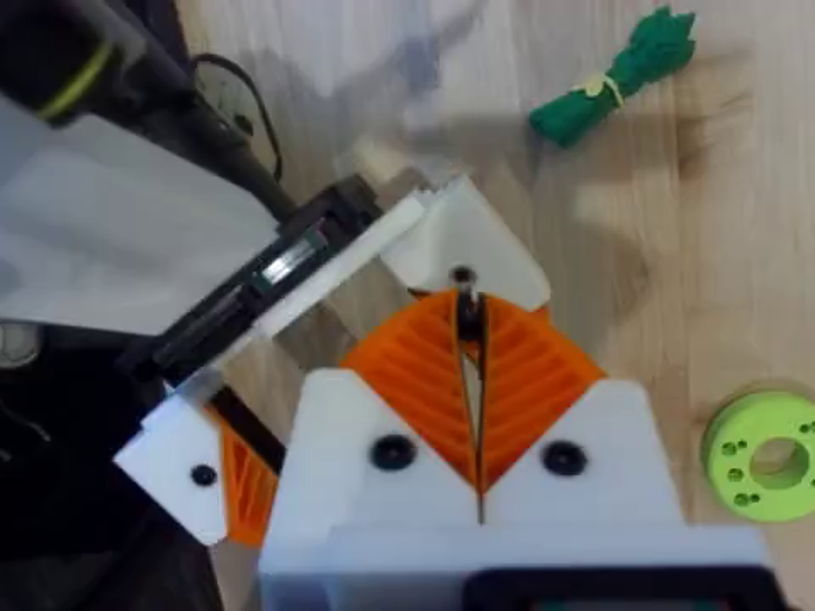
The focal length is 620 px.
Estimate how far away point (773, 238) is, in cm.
38.7
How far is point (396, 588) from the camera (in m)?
0.099
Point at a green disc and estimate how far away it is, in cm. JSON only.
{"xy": [773, 494], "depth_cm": 40.8}
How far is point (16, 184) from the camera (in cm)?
13.1
